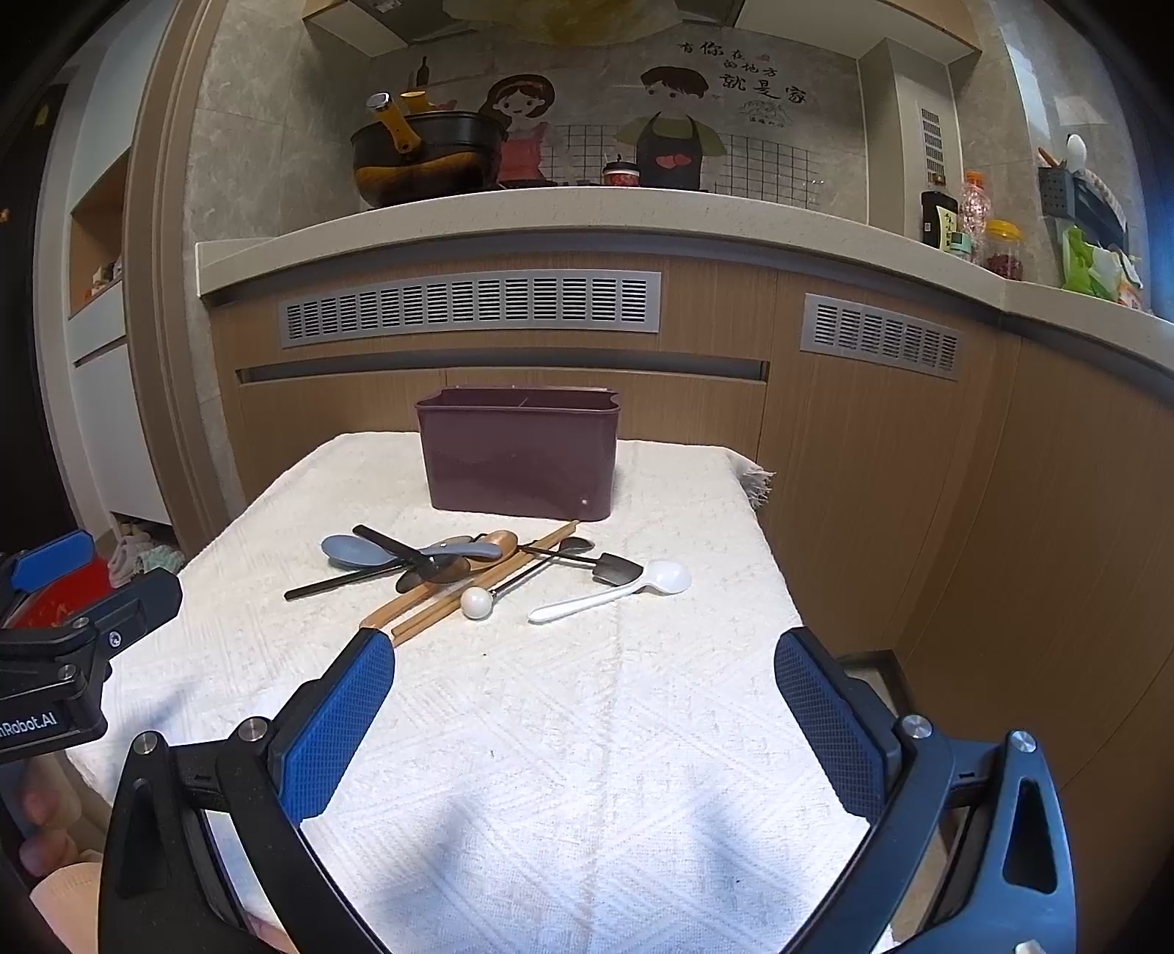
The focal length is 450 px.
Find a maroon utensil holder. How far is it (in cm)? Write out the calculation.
Position in the image: (519, 452)
Edges: (423, 450), (615, 455)
Apparent span = √((615 − 423)² + (455 − 450)²) = 192 px
Real span ≈ 17.8 cm
Depth = focal length × real span / apparent span = 450 × 17.8 / 192 = 41.7 cm
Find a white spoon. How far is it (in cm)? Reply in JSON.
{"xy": [666, 577], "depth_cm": 33.1}
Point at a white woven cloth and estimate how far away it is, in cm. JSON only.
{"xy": [609, 776], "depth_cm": 19.6}
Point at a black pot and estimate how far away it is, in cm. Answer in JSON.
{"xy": [458, 157], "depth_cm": 61.1}
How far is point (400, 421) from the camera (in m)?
0.638
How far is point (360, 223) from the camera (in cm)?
48.0
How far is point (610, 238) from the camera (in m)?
0.497
